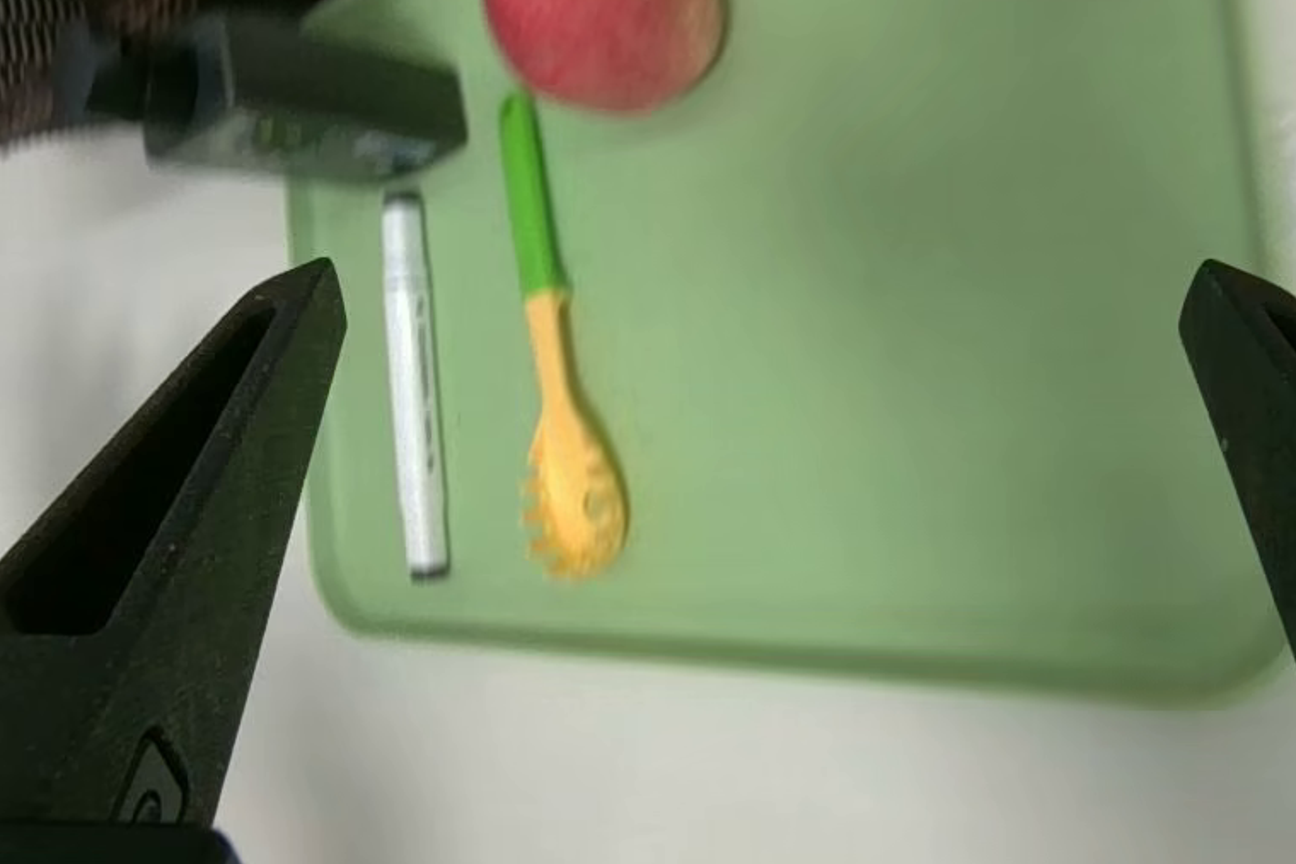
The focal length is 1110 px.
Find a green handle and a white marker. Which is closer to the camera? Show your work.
Green handle: pixel (541, 271), depth: about 38.7 cm
White marker: pixel (413, 365), depth: about 43.2 cm
Compare the depths: 38.7 < 43.2
Answer: green handle
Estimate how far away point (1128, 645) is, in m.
0.278
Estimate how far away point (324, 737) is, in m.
0.491
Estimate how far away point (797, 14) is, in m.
0.338
